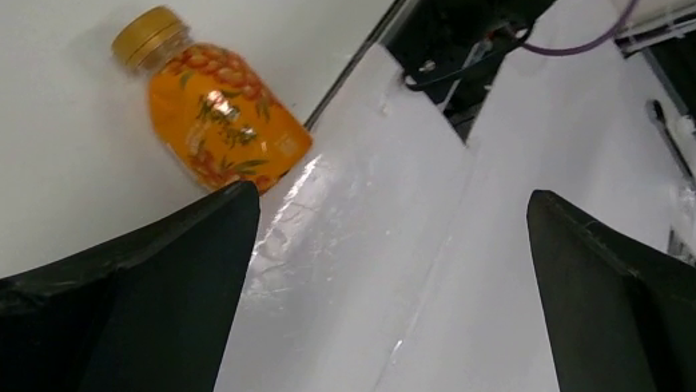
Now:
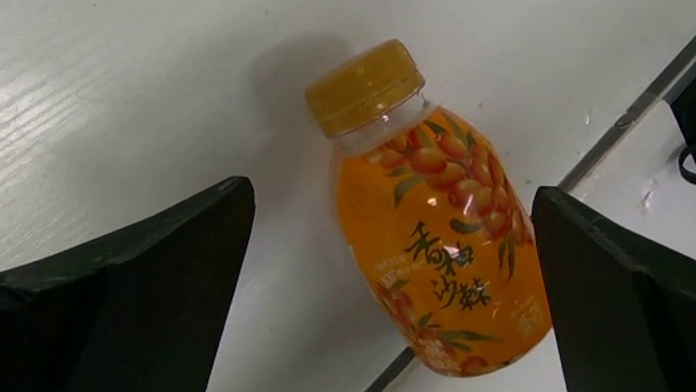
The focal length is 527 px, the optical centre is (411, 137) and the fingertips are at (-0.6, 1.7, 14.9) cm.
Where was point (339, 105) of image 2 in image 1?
[132, 46]
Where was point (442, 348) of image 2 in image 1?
[240, 179]
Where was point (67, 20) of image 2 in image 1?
out of view
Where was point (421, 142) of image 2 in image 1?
[191, 54]
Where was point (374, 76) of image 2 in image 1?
[151, 24]
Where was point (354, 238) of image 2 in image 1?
[168, 134]
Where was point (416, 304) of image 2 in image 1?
[215, 155]
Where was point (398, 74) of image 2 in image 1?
[167, 21]
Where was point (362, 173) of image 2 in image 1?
[159, 81]
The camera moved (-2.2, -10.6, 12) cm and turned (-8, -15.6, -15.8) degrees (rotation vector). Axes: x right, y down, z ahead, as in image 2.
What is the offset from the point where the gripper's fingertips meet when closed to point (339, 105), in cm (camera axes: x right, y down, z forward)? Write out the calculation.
Same point in image 1: (132, 46)
Lens distortion: small
With the camera's turn undone = (132, 46) rotated by (8, 15.6, 15.8) degrees = (329, -71)
Shift in y = -71 - 105 = -176 px
Pixels from centre = -71 - 137 = -208 px
Depth = (focal length * move down - pixels from centre * move ahead) / shift = (527 * (-10.6) - (-208) * 12) / (-176) = (-5586.2 - (-2496)) / (-176) = -3090.2 / (-176) = 17.6 cm
Right of the camera = (x - centre x) * depth / focal length = (339 - 411) * 17.6 / 527 = -2.4 cm
Down from the camera = (y - centre y) * depth / focal length = (105 - 137) * 17.6 / 527 = -1.1 cm
From the fingertips = (right, down, depth) - fingertips = (-2.4, -1.1, 17.6) - (-0.6, 1.7, 14.9) = (-1.8, -2.8, 2.7) cm
Is that point where the fingertips would close? no
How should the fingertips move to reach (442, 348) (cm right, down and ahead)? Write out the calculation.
Same point in image 1: (240, 179)
Lens distortion: small
With the camera's turn undone = (240, 179) rotated by (8, 15.6, 15.8) degrees = (393, 79)
Shift in y = 79 - 348 = -269 px
Pixels from centre = 79 - 137 = -58 px
Depth = (focal length * move down - pixels from centre * move ahead) / shift = (527 * (-10.6) - (-58) * 12) / (-269) = (-5586.2 - (-696)) / (-269) = -4890.2 / (-269) = 18.2 cm
Right of the camera = (x - centre x) * depth / focal length = (442 - 411) * 18.2 / 527 = 1.1 cm
Down from the camera = (y - centre y) * depth / focal length = (348 - 137) * 18.2 / 527 = 7.3 cm
From the fingertips = (right, down, depth) - fingertips = (1.1, 7.3, 18.2) - (-0.6, 1.7, 14.9) = (1.7, 5.6, 3.3) cm
Is that point where the fingertips would close? no
